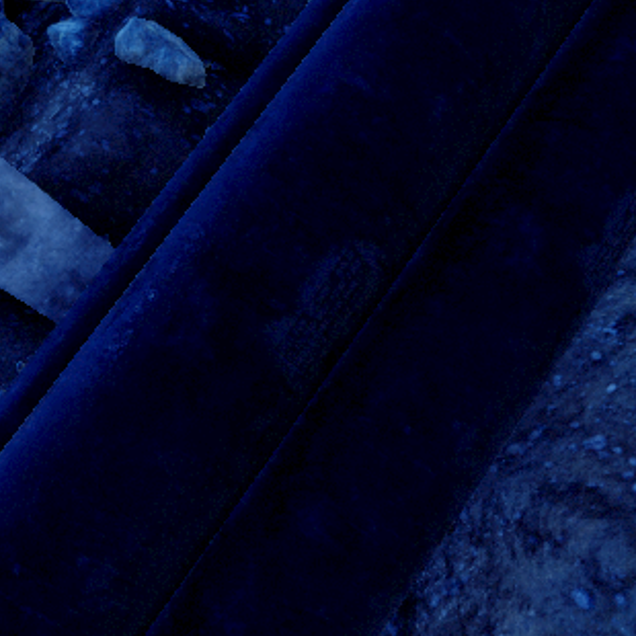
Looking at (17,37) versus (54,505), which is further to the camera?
(17,37)

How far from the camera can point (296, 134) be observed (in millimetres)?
1974

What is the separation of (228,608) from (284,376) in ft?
2.54

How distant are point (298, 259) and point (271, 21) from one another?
4978 mm

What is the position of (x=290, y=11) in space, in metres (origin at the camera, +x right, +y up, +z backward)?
(-0.25, 2.76, -6.17)

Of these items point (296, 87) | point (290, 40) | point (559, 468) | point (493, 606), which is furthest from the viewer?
point (290, 40)

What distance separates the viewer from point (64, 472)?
1.75 metres

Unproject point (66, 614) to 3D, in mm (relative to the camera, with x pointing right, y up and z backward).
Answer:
(-667, -793, -1709)

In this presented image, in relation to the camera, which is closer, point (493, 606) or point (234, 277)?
point (234, 277)

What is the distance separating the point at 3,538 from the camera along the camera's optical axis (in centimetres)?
172

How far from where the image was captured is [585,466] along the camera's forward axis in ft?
9.61

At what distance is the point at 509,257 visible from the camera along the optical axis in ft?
7.30

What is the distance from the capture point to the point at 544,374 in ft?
7.57

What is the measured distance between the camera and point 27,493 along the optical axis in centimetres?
176

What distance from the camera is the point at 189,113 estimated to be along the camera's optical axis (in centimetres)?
558

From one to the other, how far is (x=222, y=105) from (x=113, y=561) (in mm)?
4618

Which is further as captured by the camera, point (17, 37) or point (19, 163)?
point (17, 37)

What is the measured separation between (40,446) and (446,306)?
4.35ft

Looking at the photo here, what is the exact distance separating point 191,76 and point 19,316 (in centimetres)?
235

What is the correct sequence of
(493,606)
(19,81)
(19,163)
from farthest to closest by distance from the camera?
(19,81) > (19,163) > (493,606)

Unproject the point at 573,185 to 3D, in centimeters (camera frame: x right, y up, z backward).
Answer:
(88, 45, -228)

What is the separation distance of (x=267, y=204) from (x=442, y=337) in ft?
2.40

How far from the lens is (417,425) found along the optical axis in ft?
6.91
